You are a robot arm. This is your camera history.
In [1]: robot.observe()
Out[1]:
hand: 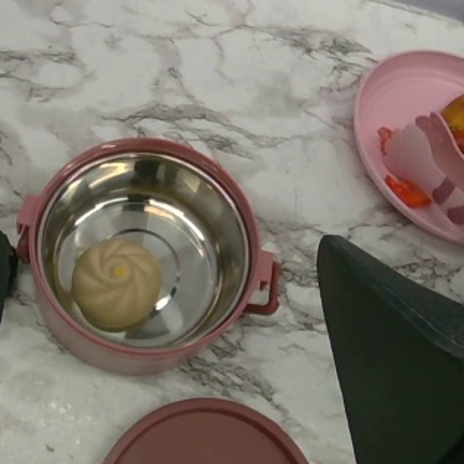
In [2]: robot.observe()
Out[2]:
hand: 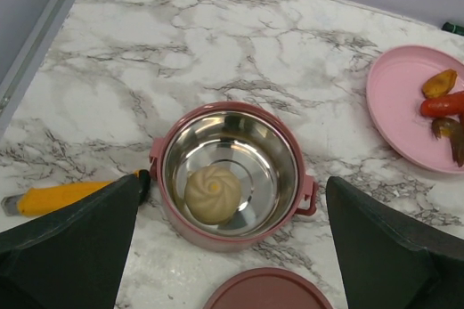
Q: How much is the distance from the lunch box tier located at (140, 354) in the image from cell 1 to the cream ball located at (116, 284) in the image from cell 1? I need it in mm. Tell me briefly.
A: They're about 53 mm apart.
